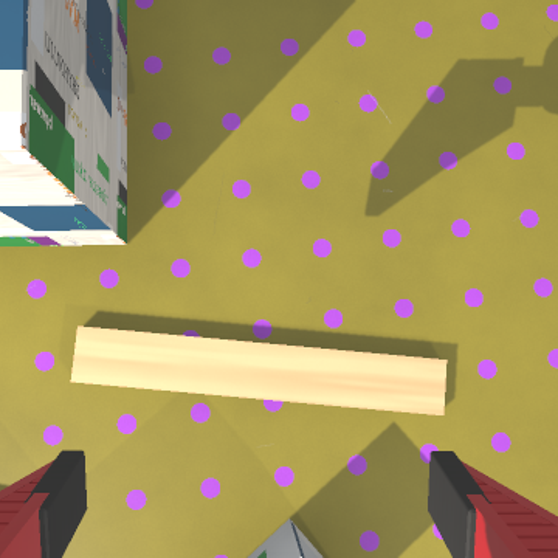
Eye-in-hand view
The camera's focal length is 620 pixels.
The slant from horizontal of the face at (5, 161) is 90°.
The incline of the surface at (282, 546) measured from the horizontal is 90°.
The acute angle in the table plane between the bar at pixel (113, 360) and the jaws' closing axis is 5°.
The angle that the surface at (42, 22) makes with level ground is 90°.
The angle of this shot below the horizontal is 83°.
